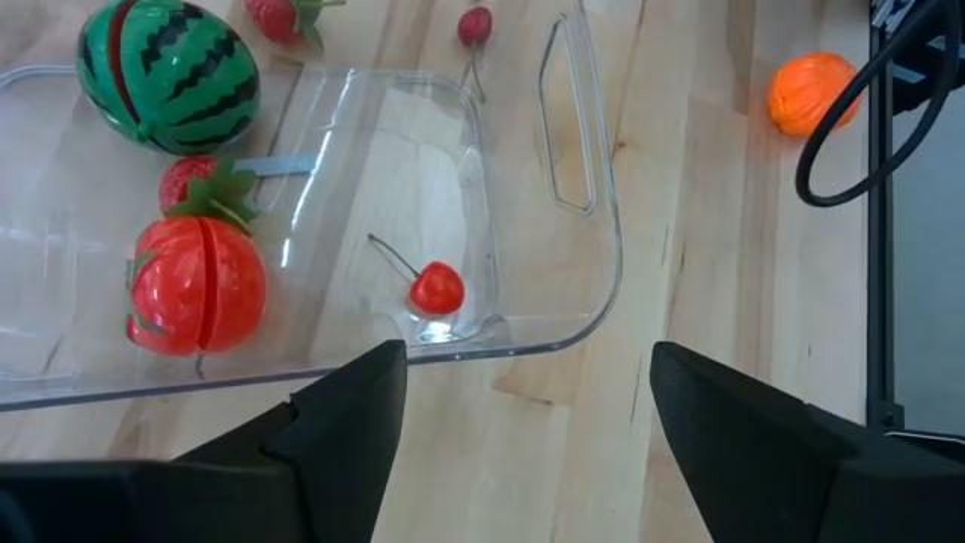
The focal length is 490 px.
Which way does the round red fruit near (201, 287) travel if it's shoved outward, away from the photo's middle, right or left?
left
If the cherry near (435, 287) and the strawberry near (193, 186) were both pushed rightward across the camera's view, which of the cherry near (435, 287) or the strawberry near (193, 186) would be in the lead?
the cherry
If the image gets a direction arrow showing which way the strawberry near (193, 186) must move to reach the gripper, does it point left or right?
right
Is nudging the round red fruit near (201, 287) to the right in the camera frame the way to close the gap between it and the gripper?
yes
